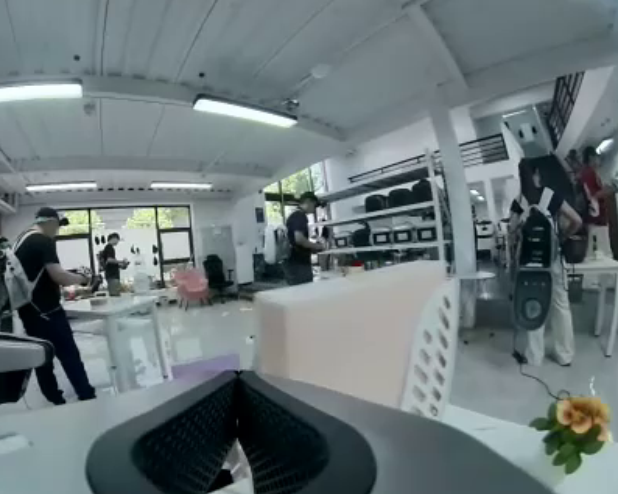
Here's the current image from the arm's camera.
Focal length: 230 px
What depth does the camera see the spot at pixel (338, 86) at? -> Roughly 2.536 m.
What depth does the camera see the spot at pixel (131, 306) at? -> Roughly 1.435 m.
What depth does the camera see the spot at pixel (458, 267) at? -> Roughly 2.797 m.
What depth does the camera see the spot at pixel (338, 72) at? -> Roughly 2.284 m.
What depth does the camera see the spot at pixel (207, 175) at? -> Roughly 4.066 m.
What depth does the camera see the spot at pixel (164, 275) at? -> Roughly 4.168 m.
